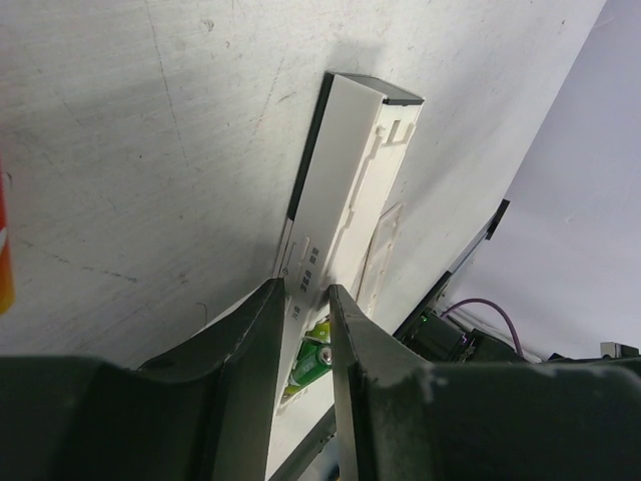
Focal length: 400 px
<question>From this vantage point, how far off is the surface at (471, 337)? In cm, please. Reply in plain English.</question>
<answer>The z-distance from the camera to the surface at (471, 337) is 50.6 cm.</answer>
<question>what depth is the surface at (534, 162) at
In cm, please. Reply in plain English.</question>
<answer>From the viewpoint of this photo, the surface at (534, 162) is 62.1 cm away.</answer>
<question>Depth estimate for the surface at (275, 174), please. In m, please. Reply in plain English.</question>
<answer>The distance from the camera to the surface at (275, 174) is 0.124 m.</answer>
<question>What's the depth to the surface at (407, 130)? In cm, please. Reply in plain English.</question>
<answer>The camera is separated from the surface at (407, 130) by 13.4 cm.</answer>
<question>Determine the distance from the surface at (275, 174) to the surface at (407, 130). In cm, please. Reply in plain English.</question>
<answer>The surface at (407, 130) lies at a distance from the surface at (275, 174) of about 4.8 cm.</answer>
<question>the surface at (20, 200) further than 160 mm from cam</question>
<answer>No.</answer>
